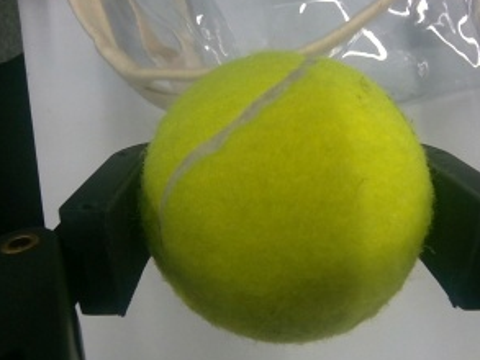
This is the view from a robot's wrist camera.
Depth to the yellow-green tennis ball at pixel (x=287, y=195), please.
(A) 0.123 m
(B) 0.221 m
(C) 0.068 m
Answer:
(C)
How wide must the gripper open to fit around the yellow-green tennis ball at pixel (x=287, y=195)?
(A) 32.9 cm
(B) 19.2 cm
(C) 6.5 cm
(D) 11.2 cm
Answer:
(C)
